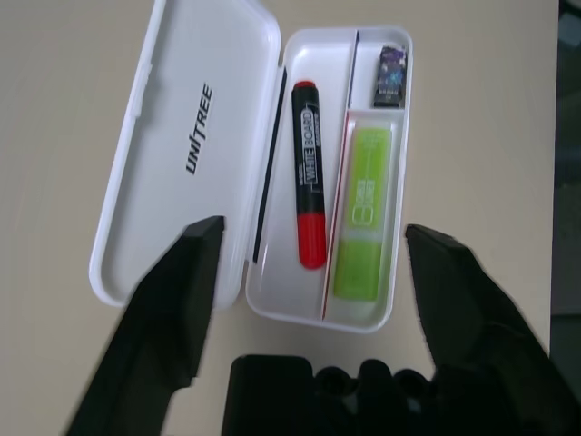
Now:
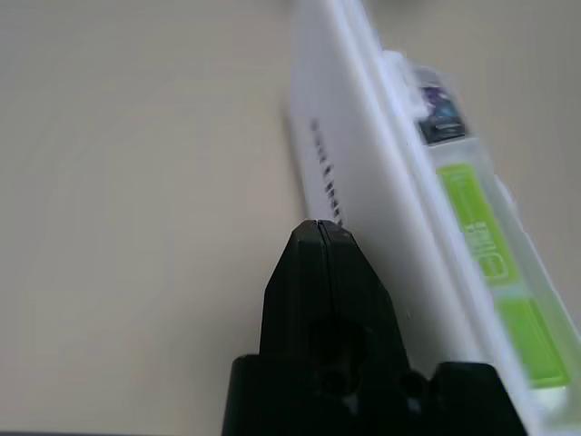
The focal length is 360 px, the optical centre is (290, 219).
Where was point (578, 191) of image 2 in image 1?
[518, 116]
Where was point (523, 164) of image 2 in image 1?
[476, 95]
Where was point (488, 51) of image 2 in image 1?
out of view
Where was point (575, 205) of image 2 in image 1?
[513, 129]
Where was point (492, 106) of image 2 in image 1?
[456, 40]
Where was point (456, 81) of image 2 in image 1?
[426, 15]
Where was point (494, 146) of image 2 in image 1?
[454, 79]
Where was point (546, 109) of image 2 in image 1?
[503, 40]
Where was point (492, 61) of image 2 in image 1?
out of view
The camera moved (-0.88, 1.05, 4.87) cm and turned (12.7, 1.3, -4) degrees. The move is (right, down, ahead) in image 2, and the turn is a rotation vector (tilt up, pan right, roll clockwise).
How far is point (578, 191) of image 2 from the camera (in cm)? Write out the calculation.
Match in image 1: (518, 116)
Lens distortion: small
With the camera's turn undone = (518, 116) rotated by (-12.7, -1.3, 4) degrees = (503, 214)
Shift in x = 503 − 578 = -75 px
Pixels from centre = 503 − 290 = 213 px
Depth = (focal length × move right − pixels from centre × move ahead) / shift = (360 × (-0.88) − 213 × 4.87) / (-75) = (-316.8 − 1037.31) / (-75) = -1354.11 / (-75) = 18.1 cm
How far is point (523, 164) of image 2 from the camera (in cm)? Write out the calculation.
Match in image 1: (476, 95)
Lens distortion: small
With the camera's turn undone = (476, 95) rotated by (-12.7, -1.3, 4) degrees = (463, 192)
Shift in x = 463 − 523 = -60 px
Pixels from centre = 463 − 290 = 173 px
Depth = (focal length × move right − pixels from centre × move ahead) / shift = (360 × (-0.88) − 173 × 4.87) / (-60) = (-316.8 − 842.51) / (-60) = -1159.31 / (-60) = 19.3 cm
